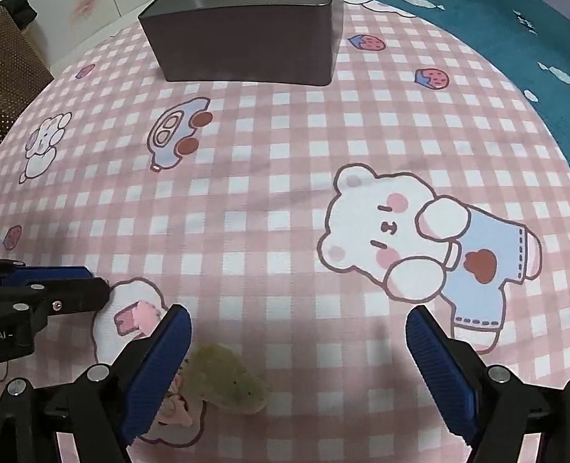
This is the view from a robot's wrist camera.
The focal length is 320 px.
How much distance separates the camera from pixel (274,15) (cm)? about 16.6 cm
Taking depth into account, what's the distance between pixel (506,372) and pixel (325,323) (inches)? about 3.6 in
